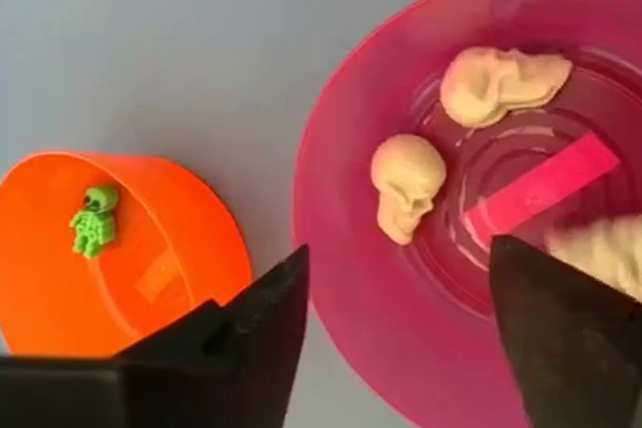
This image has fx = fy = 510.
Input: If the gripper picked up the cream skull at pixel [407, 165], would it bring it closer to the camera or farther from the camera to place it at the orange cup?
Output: Farther.
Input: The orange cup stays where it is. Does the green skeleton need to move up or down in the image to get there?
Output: Down.
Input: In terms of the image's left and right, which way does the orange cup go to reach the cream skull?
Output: Right.
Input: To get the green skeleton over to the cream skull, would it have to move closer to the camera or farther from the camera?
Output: Closer.
